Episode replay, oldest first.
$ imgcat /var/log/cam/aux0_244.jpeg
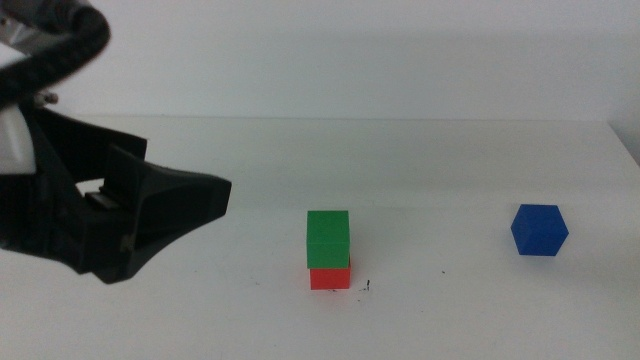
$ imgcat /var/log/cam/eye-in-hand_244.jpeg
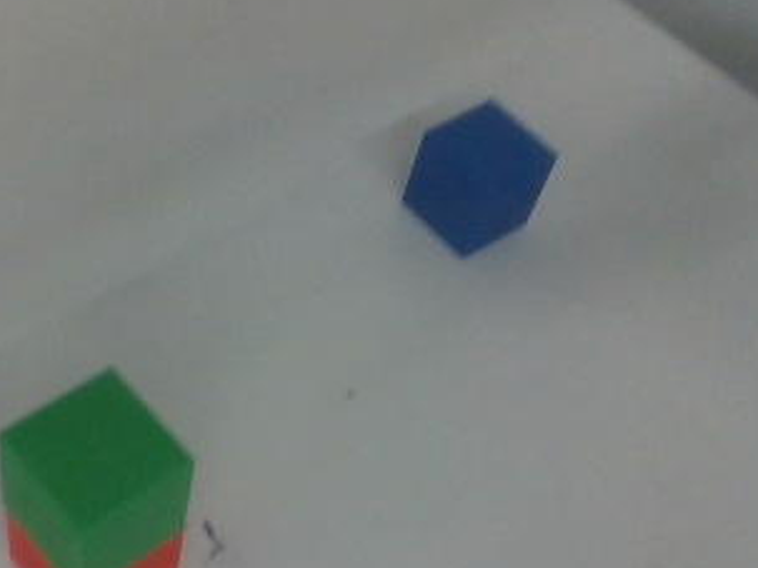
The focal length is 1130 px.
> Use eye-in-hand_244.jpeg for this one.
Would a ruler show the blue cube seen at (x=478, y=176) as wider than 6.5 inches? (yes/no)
No.
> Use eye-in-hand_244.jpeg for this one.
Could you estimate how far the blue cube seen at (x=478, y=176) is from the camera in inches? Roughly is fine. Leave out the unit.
23
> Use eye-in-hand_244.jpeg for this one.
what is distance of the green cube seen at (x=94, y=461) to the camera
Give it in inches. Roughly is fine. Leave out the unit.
16
